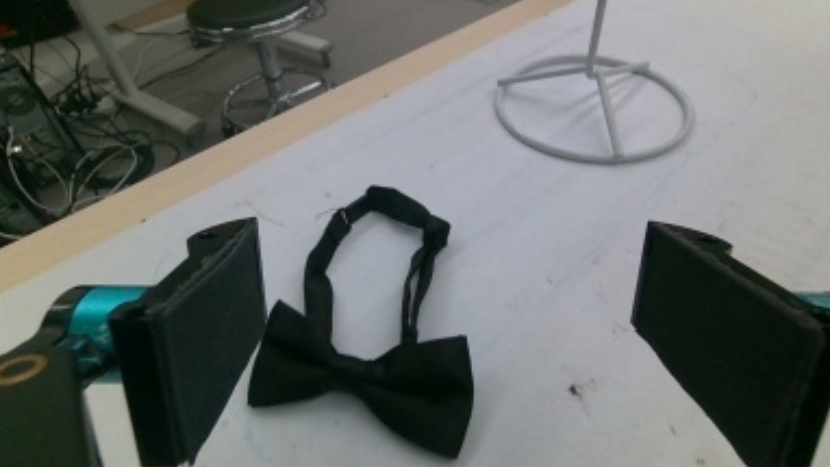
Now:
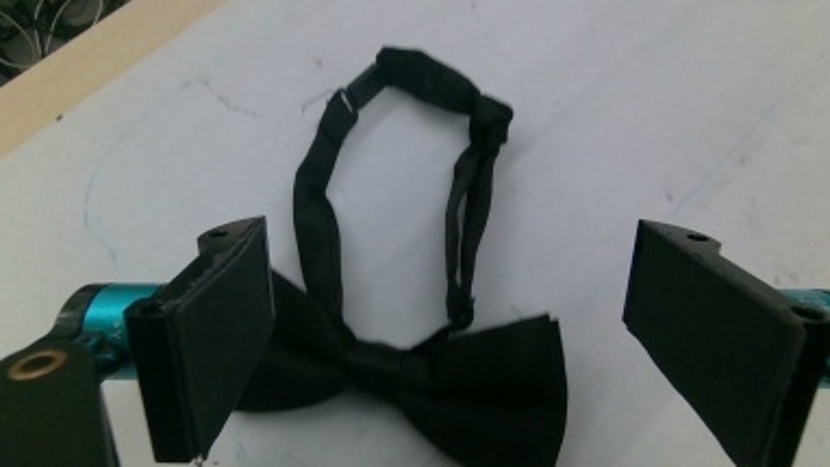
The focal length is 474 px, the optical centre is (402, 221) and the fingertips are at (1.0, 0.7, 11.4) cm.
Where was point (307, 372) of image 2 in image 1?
[302, 373]
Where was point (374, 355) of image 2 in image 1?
[349, 360]
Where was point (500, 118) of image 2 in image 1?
[442, 229]
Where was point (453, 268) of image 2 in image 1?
[406, 315]
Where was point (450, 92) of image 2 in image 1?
[412, 213]
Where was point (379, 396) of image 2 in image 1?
[351, 392]
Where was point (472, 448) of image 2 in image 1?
[411, 423]
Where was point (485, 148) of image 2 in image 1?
[431, 246]
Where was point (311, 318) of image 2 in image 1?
[308, 335]
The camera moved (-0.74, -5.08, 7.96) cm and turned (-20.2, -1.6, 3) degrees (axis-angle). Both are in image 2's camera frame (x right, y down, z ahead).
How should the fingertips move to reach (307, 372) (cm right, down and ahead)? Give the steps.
Match in image 1: (302, 373)
Lens distortion: small
Without the rotation = (302, 373) rotated by (20.2, 1.6, -3) degrees = (324, 205)
Shift in y = 205 - 372 = -167 px
Pixels from centre = 205 - 221 = -16 px
Depth = (focal length * move down - pixels from centre * move ahead) / shift = (474 * (-5.08) - (-16) * 7.96) / (-167) = (-2407.92 - (-127.36)) / (-167) = -2280.56 / (-167) = 13.7 cm
Right of the camera = (x - centre x) * depth / focal length = (307 - 402) * 13.7 / 474 = -2.7 cm
Down from the camera = (y - centre y) * depth / focal length = (372 - 221) * 13.7 / 474 = 4.4 cm
Offset = (right, down, depth) - fingertips = (-2.7, 4.4, 13.7) - (1.0, 0.7, 11.4) = (-3.7, 3.7, 2.3) cm
Is that point where the fingertips would close? no
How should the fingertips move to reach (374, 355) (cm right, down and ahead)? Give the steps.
Match in image 1: (349, 360)
Lens distortion: small
Without the rotation = (349, 360) rotated by (20.2, 1.6, -3) degrees = (367, 191)
Shift in y = 191 - 355 = -164 px
Pixels from centre = 191 - 221 = -30 px
Depth = (focal length * move down - pixels from centre * move ahead) / shift = (474 * (-5.08) - (-30) * 7.96) / (-164) = (-2407.92 - (-238.8)) / (-164) = -2169.12 / (-164) = 13.2 cm
Right of the camera = (x - centre x) * depth / focal length = (374 - 402) * 13.2 / 474 = -0.8 cm
Down from the camera = (y - centre y) * depth / focal length = (355 - 221) * 13.2 / 474 = 3.7 cm
Offset = (right, down, depth) - fingertips = (-0.8, 3.7, 13.2) - (1.0, 0.7, 11.4) = (-1.8, 3.0, 1.8) cm
Is that point where the fingertips would close? no
